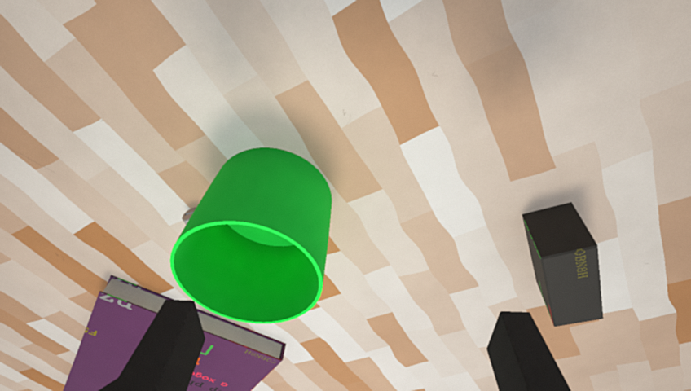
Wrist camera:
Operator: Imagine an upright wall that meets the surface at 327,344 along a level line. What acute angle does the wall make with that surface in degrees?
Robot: 90
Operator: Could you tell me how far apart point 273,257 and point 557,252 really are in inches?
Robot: 5.8
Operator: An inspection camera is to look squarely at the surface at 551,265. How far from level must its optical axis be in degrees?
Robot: 90
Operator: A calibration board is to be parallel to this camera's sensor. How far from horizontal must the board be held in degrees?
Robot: 38
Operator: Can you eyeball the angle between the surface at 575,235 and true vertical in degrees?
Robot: 0
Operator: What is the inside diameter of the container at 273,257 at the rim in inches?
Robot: 2.5
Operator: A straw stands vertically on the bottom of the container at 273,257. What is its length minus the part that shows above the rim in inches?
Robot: 2.0
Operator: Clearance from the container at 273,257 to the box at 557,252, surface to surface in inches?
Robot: 4.0
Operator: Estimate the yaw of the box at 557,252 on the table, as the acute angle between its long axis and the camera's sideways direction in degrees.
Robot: 67
